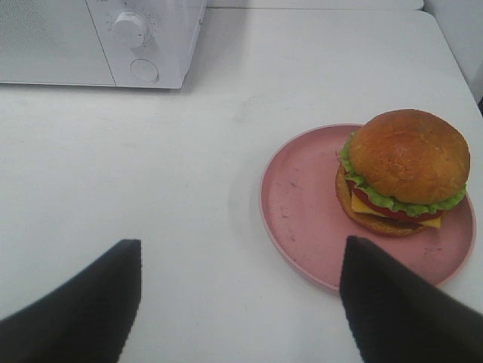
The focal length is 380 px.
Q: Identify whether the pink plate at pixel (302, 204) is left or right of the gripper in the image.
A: right
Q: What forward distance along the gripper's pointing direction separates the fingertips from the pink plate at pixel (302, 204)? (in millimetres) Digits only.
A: 236
